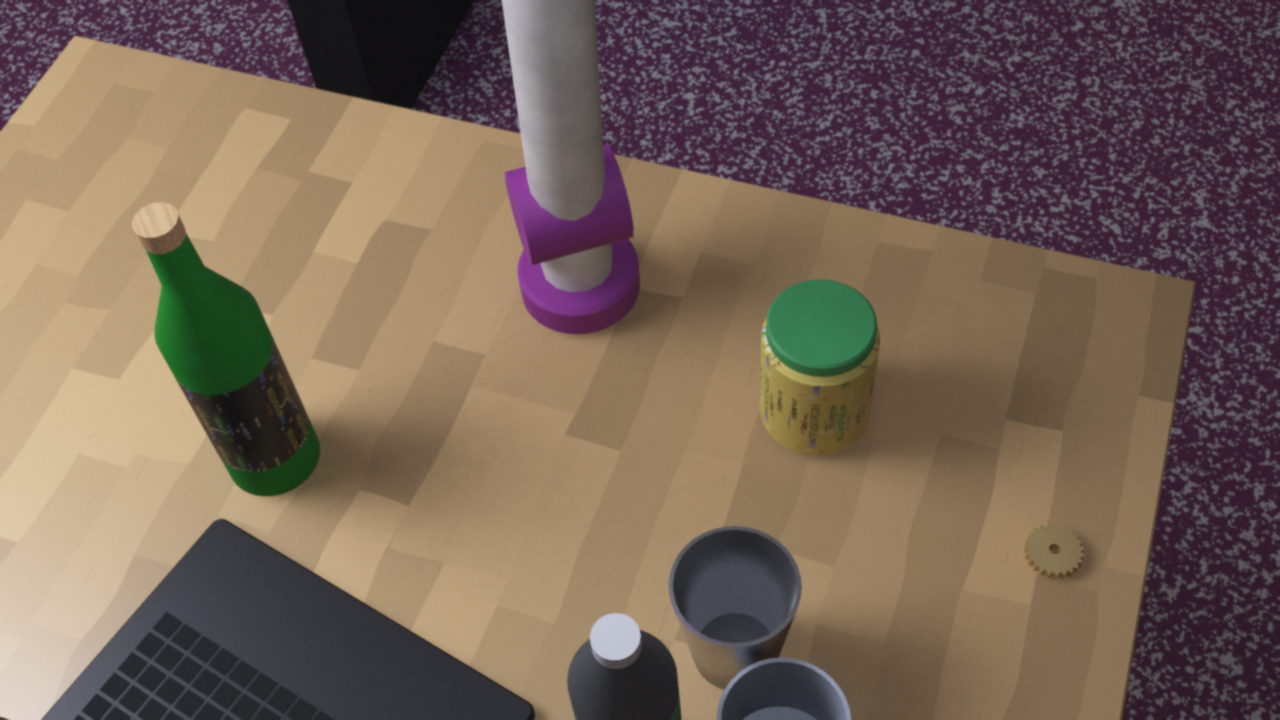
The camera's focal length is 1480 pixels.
nearest pick (the gear at (1049, 560), the bottle at (623, 674))	The bottle
depth to the jar at (818, 366)	1.087 metres
deeper object, point (557, 98) vs point (608, 107)	Point (608, 107)
point (248, 240) depth beyond point (140, 618)	0.223 metres
distance from camera to point (230, 414)	1.095 metres
3D dist the gear at (1049, 560) to the jar at (818, 366)	0.231 metres
point (597, 207) camera depth	1.171 metres
measured depth of point (197, 575)	1.145 metres
